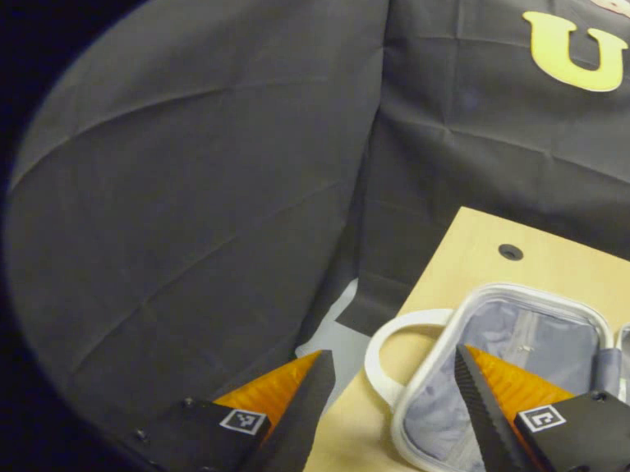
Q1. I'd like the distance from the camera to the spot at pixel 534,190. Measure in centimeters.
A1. 61.9

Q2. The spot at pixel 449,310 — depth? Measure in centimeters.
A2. 32.0

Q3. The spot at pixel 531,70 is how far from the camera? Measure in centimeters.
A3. 44.3

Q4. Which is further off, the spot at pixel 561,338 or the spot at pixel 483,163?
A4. spot at pixel 483,163

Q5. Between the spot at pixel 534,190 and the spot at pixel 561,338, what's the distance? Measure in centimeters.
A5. 64.1

